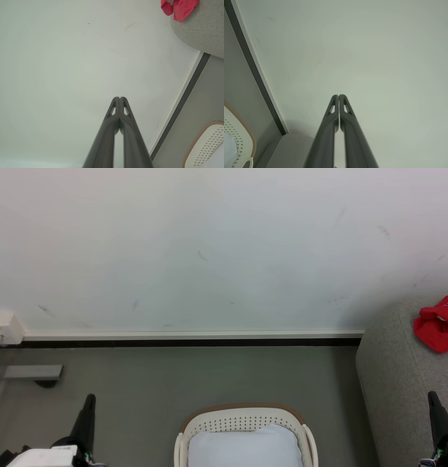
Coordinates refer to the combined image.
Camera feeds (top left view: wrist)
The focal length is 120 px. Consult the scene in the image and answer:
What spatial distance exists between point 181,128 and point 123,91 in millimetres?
439

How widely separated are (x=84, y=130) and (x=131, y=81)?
453 mm

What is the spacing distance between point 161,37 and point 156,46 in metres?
0.041

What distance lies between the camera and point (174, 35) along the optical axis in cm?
50.6

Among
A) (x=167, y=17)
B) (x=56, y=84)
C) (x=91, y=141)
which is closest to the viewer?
(x=167, y=17)

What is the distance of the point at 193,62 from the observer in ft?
1.826

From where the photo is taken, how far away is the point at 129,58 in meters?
0.549

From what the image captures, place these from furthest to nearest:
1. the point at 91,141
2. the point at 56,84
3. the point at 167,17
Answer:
the point at 91,141, the point at 56,84, the point at 167,17

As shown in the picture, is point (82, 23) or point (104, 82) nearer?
point (82, 23)

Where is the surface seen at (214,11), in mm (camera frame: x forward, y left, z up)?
(186, -179, 129)

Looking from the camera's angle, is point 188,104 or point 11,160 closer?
point 188,104

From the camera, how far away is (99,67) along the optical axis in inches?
22.27

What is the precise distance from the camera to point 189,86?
0.608 meters

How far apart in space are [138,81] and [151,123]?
1.087 feet

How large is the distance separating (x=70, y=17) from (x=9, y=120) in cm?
69.3

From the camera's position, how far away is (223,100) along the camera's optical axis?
0.434m

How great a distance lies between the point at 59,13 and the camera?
0.471m

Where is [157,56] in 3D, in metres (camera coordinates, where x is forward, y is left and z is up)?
(0.545, -0.219, 0.133)

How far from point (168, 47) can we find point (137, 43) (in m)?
0.150

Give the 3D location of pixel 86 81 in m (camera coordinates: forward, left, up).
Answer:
(0.594, 0.131, 0.011)

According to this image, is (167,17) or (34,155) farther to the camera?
(34,155)

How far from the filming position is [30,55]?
53.5cm

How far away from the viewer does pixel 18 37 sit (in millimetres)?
501
